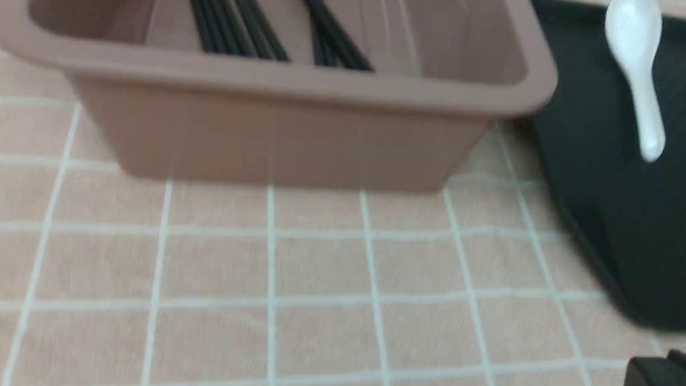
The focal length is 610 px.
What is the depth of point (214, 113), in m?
0.254
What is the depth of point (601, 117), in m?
0.426
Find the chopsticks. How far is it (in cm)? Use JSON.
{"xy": [228, 27], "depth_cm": 38.4}
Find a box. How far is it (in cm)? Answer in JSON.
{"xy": [276, 129], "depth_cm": 26.8}
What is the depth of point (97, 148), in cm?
30.7
